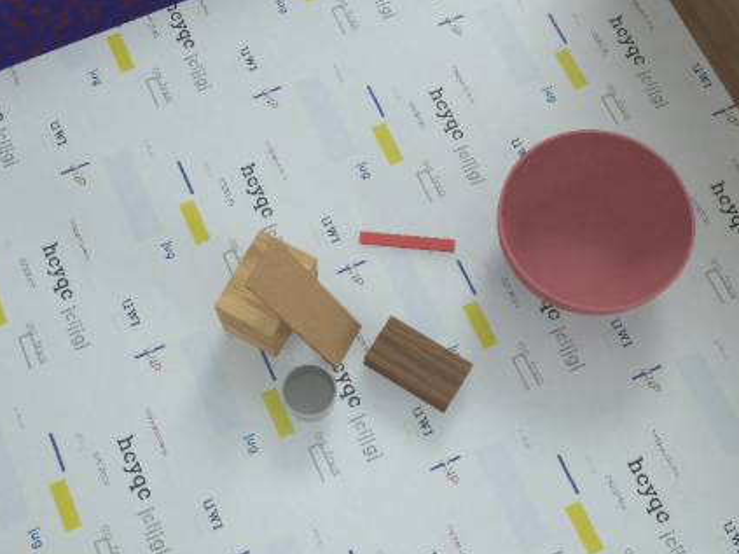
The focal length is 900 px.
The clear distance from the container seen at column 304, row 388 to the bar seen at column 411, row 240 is 12.4 cm.
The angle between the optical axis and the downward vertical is 21°.
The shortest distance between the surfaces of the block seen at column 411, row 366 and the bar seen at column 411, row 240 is 7.1 cm.
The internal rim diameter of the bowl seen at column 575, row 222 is 15.3 cm.
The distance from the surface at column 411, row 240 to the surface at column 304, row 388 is 16.3 cm.
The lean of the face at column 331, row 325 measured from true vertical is 36°.
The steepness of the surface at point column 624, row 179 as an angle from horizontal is 60°.
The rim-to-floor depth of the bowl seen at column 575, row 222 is 6.4 cm.
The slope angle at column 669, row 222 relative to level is 68°.
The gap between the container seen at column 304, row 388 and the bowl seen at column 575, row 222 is 16.8 cm.
